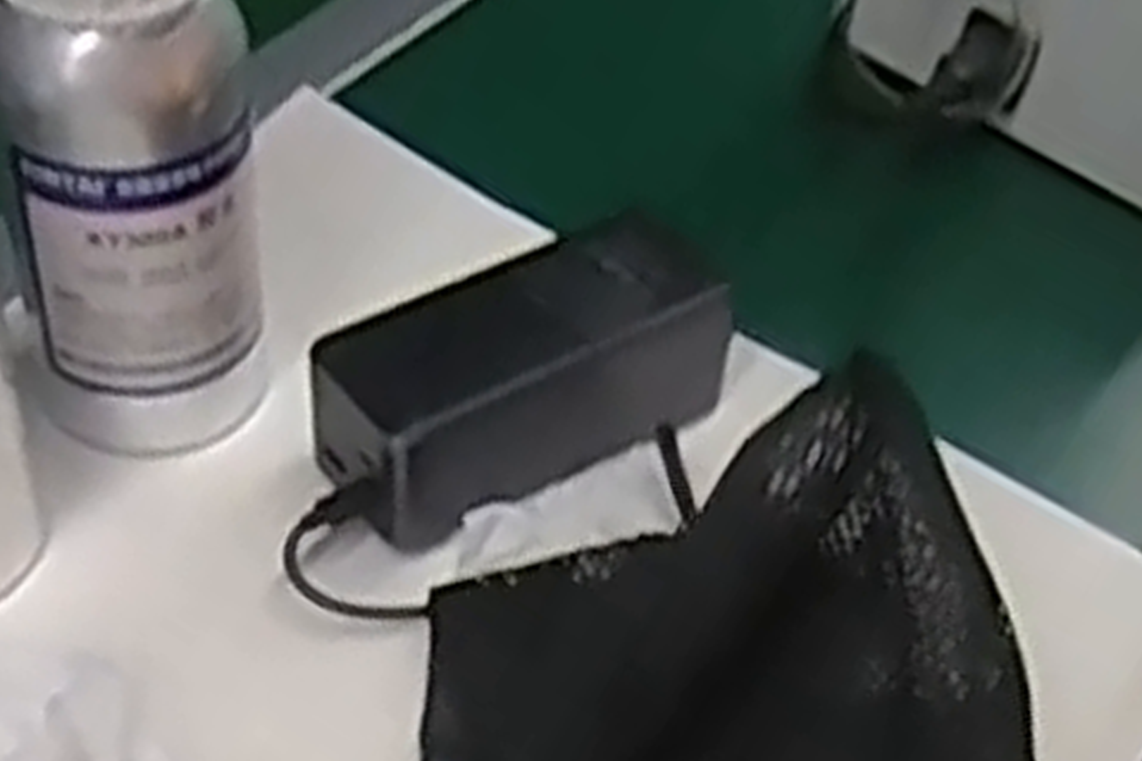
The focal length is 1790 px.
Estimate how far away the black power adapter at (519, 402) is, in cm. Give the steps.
Edge pixels: (318, 469), (720, 276)
Real size: about 13.7 cm
Size in pixels = sqrt((720 - 318)^2 + (469 - 276)^2) = 446 px
Distance from the camera = focal length * real size / size in pixels = 1790 * 13.7 / 446 = 55.0 cm
